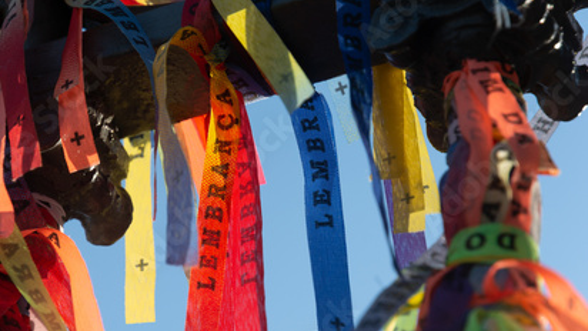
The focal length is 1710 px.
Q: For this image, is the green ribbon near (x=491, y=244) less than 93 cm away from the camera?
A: Yep
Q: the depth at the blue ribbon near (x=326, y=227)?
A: 57.2 cm
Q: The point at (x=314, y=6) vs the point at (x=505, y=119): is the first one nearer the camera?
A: Nope
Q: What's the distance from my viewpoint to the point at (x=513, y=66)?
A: 54.5 cm
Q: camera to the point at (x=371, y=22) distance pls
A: 55.9 cm
